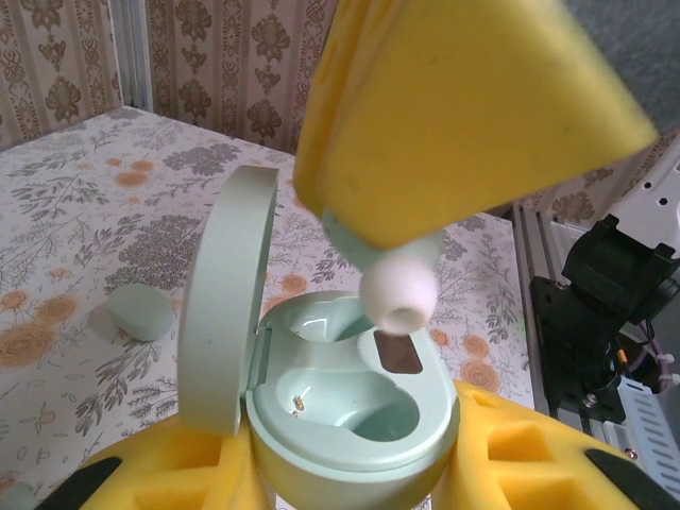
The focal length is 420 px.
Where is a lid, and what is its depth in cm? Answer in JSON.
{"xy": [225, 282], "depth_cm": 5.4}
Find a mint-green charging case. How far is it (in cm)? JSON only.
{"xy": [320, 436], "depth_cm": 6.4}
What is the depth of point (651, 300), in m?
0.36
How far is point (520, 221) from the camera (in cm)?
66.9
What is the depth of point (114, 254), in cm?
43.4
